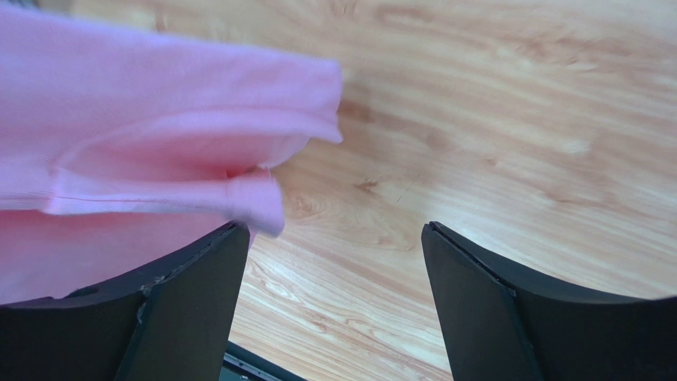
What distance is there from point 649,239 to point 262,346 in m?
0.36

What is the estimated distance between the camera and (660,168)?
26.8cm

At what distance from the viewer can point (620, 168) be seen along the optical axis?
0.900 ft

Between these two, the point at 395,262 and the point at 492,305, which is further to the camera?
the point at 395,262

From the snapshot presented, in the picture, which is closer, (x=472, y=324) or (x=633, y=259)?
(x=472, y=324)

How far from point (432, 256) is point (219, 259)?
80mm

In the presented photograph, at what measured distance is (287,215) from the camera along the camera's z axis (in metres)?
0.34

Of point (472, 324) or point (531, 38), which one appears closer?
point (472, 324)

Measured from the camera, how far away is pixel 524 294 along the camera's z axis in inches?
2.80

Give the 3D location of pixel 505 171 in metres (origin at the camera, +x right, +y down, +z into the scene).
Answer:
(0.149, -0.015, 0.294)

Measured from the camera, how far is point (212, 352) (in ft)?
0.36

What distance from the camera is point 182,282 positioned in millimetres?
90

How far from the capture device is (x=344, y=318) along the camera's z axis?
32.8 cm

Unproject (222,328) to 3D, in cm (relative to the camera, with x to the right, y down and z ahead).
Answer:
(-4.0, 4.9, 12.1)

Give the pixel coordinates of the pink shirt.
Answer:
(143, 127)

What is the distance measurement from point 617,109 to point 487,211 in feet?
0.43

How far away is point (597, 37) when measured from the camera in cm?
27.6

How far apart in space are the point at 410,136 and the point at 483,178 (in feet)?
0.24
